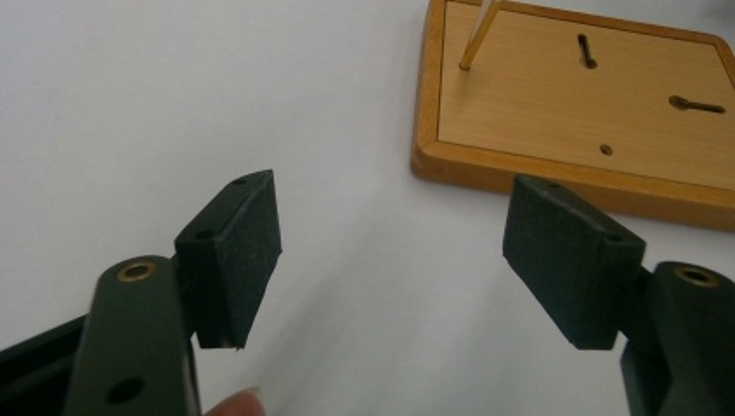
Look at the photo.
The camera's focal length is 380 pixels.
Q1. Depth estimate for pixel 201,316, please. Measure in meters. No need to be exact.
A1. Approximately 0.08 m.

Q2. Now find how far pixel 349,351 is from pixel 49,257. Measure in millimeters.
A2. Roughly 124 mm.

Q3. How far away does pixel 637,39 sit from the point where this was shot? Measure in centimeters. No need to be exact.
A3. Looks like 21 cm.

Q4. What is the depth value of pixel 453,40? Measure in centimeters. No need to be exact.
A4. Depth: 19 cm.

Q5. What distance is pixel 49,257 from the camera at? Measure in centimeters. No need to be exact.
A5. 15 cm, roughly.

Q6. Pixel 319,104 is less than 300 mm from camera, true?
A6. yep

